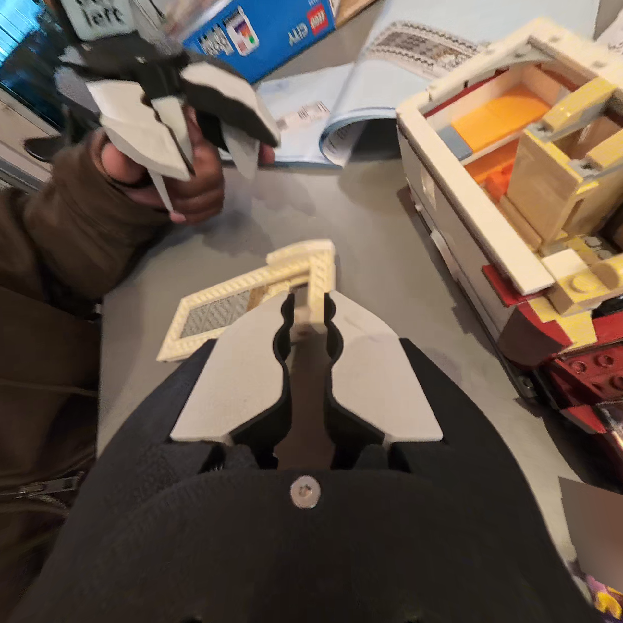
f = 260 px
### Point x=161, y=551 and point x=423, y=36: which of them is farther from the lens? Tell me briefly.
Point x=423, y=36 is further.

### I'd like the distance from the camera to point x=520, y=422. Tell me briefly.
4.7 inches, roughly.

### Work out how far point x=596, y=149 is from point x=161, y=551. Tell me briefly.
It's about 6.1 inches.

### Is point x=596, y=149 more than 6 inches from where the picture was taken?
nope

